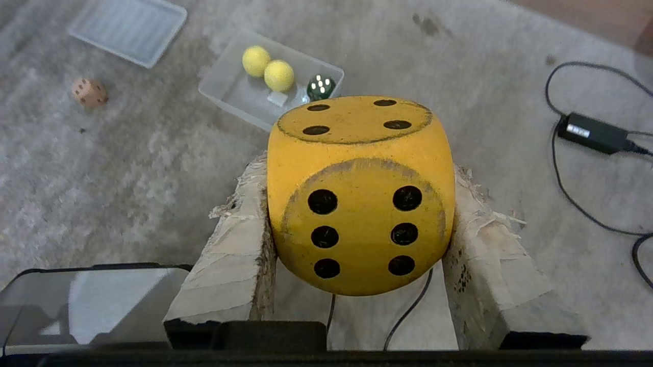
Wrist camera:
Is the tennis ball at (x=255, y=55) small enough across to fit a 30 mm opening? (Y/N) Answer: N
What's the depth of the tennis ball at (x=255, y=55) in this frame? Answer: 729 mm
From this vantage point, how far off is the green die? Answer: 709 mm
